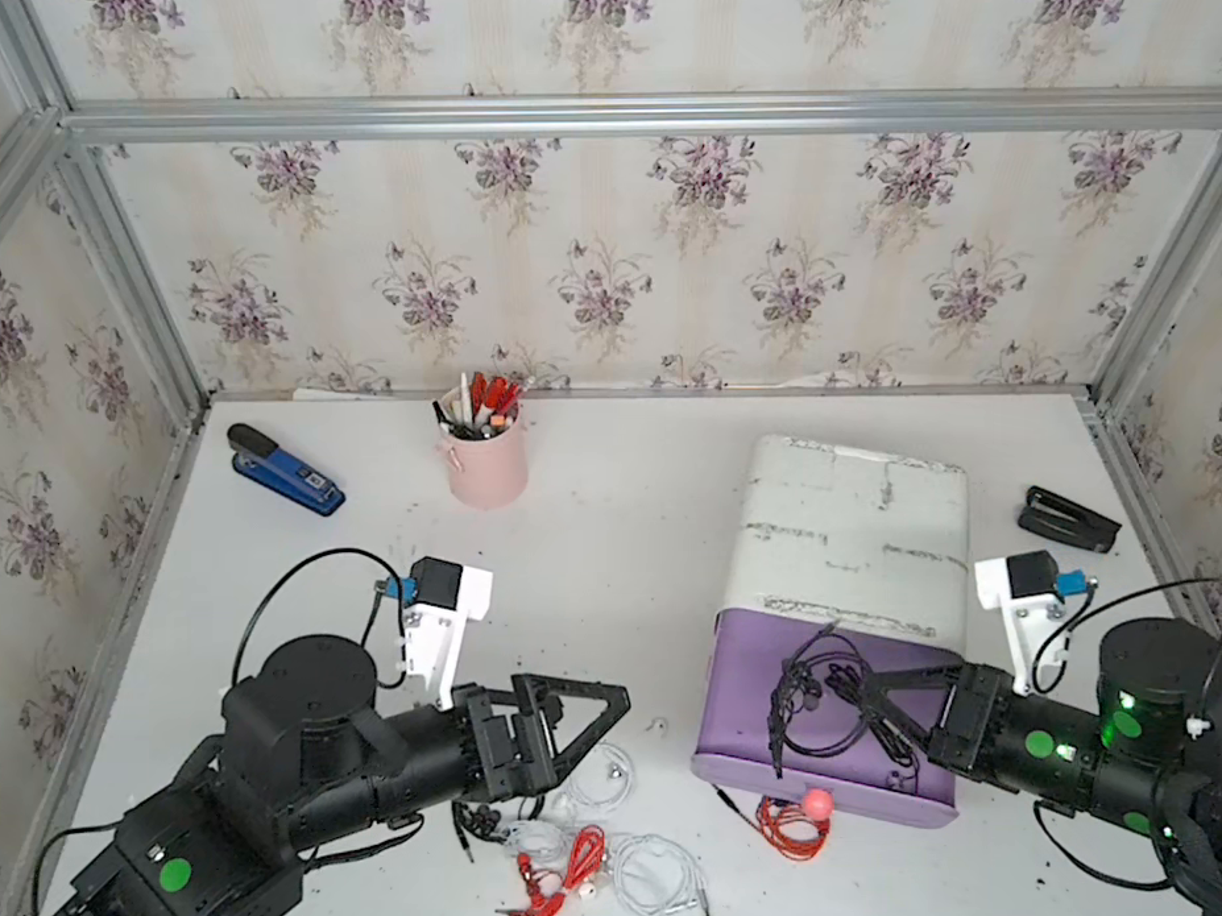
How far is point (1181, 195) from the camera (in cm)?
105.7
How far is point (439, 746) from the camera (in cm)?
55.0
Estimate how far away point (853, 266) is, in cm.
114.2
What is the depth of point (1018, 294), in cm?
117.3
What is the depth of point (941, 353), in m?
1.243
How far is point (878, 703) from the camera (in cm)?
63.7
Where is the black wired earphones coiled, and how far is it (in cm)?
(894, 757), 77.0 cm
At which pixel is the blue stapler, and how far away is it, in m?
(278, 472), 1.109 m
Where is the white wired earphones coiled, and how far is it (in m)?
(655, 875), 0.852 m
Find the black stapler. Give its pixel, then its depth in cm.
(1044, 510), 109.3 cm
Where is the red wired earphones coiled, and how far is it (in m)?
(799, 829), 0.879 m
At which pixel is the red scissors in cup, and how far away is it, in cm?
(485, 396), 108.1 cm
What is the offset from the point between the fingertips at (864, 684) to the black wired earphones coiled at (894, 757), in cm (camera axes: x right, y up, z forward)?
5.4, -8.2, 11.6
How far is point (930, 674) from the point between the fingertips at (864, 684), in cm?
5.2
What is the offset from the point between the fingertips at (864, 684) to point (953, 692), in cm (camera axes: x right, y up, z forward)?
4.1, 0.7, -5.7
